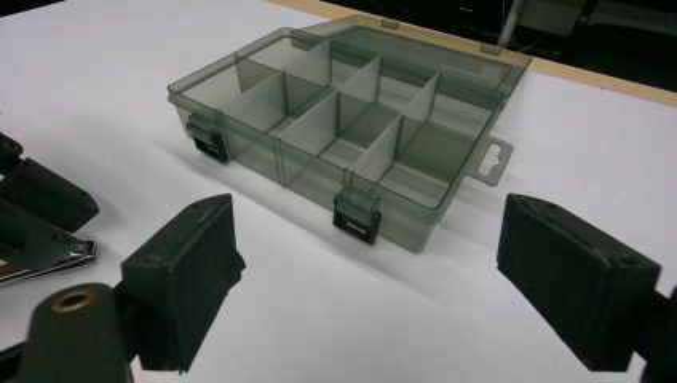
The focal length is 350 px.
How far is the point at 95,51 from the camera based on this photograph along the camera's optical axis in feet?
1.16

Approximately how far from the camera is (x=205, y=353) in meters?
0.16

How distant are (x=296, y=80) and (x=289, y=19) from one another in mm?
220

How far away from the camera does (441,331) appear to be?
6.58 inches

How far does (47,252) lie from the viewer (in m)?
0.16

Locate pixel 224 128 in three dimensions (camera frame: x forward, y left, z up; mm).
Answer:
(220, 72, 40)

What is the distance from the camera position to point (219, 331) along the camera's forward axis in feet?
0.54

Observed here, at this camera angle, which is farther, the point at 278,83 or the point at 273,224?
the point at 278,83

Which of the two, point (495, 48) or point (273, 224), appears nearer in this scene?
point (273, 224)

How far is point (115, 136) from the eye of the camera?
26.2 cm

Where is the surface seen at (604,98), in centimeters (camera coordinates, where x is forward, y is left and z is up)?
(31.1, -24.1, 8.4)

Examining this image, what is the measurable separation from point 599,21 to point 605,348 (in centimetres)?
159.6

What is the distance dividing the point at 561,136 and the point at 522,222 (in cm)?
23.6

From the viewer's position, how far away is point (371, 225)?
0.18 metres

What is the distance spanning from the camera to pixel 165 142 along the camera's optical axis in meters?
0.26

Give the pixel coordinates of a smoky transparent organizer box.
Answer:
(352, 120)

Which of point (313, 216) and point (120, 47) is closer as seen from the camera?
point (313, 216)

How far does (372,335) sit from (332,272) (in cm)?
3.9
